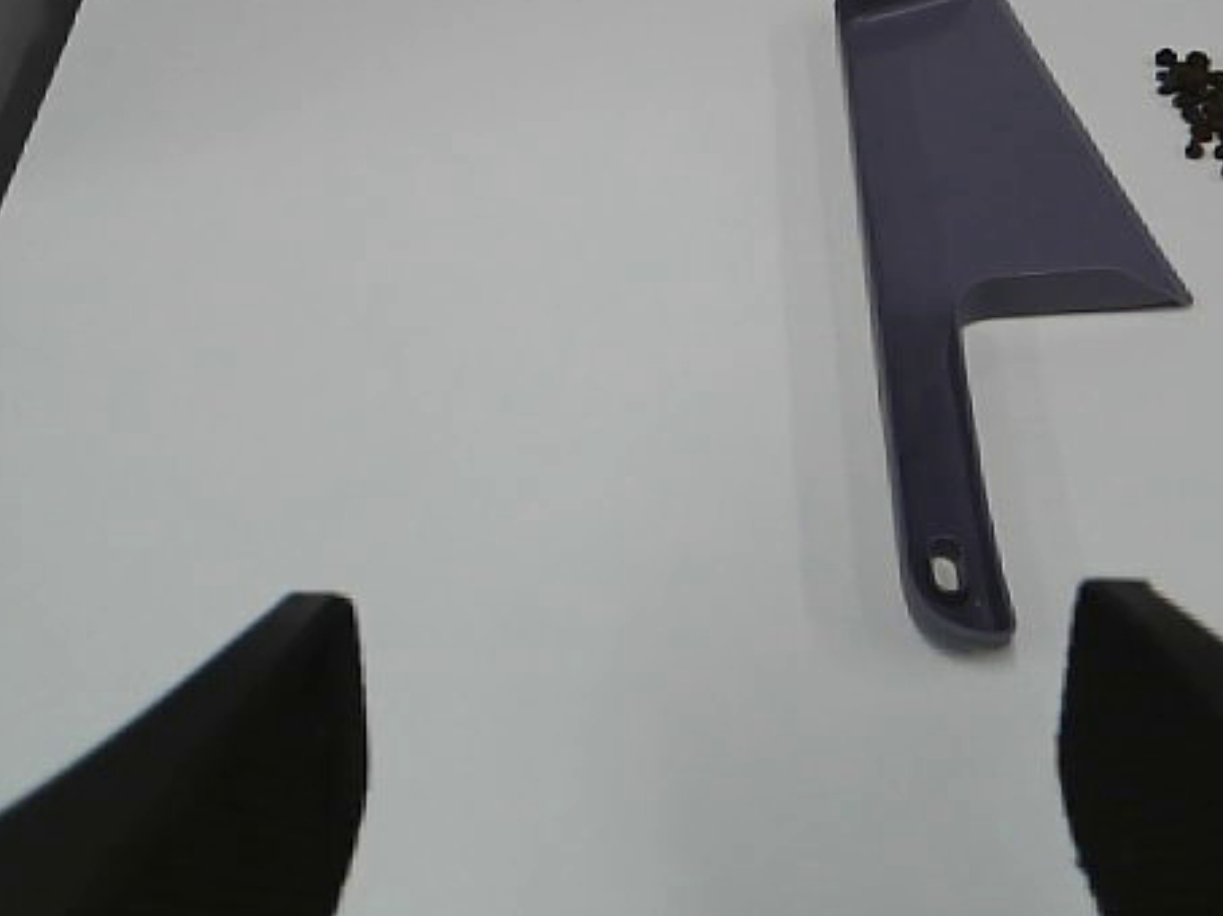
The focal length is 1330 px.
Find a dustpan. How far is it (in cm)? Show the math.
Pixel: (981, 203)
Opposite edges: (873, 316), (1181, 280)
Apparent size = √((1181 − 873)² + (316 − 280)²) = 310 px
Actual size ≈ 10.8 cm
Distance from the camera = focal length × actual size / apparent size = 1330 × 10.8 / 310 = 46.3 cm
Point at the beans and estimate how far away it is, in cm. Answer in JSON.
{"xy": [1210, 117], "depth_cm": 51.6}
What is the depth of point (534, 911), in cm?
34.2
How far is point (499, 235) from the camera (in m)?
0.503
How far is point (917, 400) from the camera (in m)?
0.435
